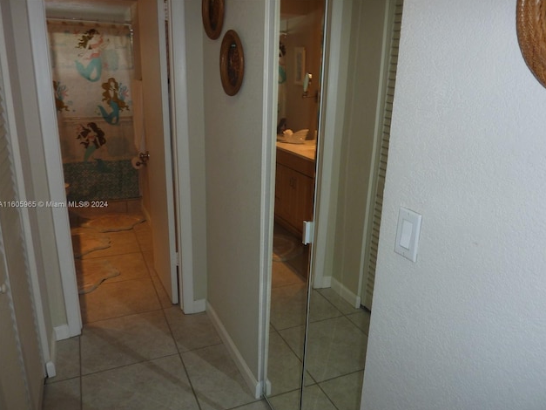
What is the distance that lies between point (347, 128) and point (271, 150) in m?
0.34

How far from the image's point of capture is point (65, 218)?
7.28ft

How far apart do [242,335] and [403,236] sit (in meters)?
1.36

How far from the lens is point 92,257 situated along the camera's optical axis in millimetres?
3383

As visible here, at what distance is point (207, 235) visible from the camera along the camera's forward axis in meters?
2.48

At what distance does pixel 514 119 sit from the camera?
2.17 feet

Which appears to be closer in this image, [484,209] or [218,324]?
[484,209]

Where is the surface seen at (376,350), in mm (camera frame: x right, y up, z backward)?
(265, -370, -1055)

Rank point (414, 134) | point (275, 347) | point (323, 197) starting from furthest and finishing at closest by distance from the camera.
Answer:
point (275, 347) > point (323, 197) > point (414, 134)

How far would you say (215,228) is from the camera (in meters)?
2.31

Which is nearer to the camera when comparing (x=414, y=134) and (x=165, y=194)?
(x=414, y=134)

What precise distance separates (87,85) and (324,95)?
3.72m

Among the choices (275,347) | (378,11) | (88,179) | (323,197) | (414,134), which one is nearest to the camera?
(414,134)

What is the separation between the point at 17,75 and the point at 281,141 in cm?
132

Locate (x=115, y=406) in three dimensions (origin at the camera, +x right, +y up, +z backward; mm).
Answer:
(-717, -917, -1888)

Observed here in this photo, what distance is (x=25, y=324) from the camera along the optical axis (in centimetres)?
165

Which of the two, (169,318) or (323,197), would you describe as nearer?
(323,197)

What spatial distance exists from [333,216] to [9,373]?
1143 millimetres

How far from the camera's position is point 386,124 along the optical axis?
3.91 feet

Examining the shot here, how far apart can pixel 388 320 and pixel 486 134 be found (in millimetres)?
502

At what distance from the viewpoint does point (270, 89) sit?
1538mm

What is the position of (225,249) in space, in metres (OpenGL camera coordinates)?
(-0.25, -0.24, -2.18)

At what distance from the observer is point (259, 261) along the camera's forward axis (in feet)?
5.72
